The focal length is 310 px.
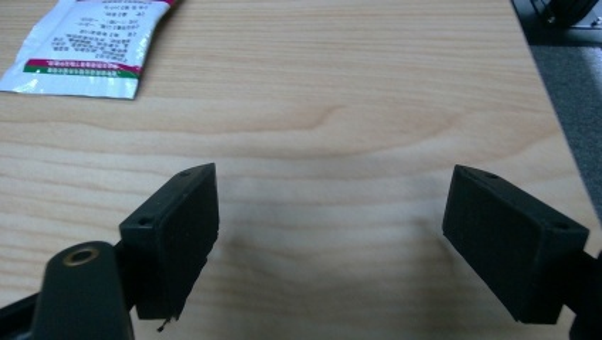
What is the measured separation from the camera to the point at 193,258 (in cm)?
7.7

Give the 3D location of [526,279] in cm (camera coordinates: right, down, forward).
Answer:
(4.8, 2.3, 6.5)

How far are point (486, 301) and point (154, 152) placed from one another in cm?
13.3

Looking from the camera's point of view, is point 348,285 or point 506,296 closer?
point 506,296

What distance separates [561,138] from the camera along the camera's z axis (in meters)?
0.13

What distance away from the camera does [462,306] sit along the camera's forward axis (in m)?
0.10

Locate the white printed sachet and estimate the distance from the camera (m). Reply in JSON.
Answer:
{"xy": [85, 46], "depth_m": 0.149}

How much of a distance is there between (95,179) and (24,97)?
0.07 meters

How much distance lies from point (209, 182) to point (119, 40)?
113 millimetres

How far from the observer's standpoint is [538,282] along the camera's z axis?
0.06 m

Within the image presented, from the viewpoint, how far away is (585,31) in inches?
42.17

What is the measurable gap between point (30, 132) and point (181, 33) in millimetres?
84

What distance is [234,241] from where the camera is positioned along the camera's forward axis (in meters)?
0.11

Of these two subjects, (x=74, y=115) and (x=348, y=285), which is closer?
(x=348, y=285)

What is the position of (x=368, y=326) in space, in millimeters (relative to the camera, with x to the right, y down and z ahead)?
(21, 49, 96)

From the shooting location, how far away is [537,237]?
62mm

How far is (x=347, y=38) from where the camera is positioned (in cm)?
15.6

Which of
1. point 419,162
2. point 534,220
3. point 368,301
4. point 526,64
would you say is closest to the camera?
point 534,220
